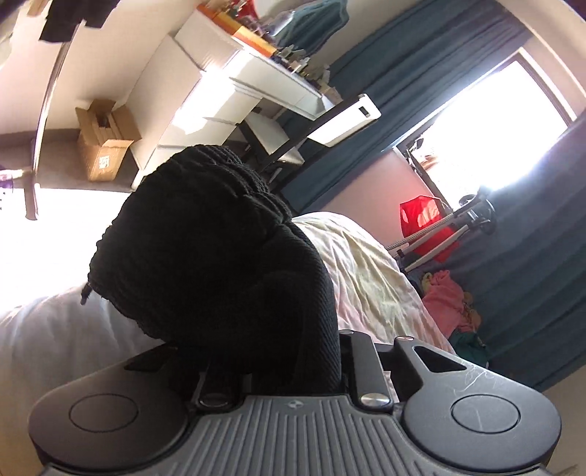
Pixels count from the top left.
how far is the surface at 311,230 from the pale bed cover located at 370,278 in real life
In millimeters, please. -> 182 millimetres
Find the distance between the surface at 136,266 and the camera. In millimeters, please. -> 82 millimetres
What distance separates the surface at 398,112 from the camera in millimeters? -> 1661 millimetres
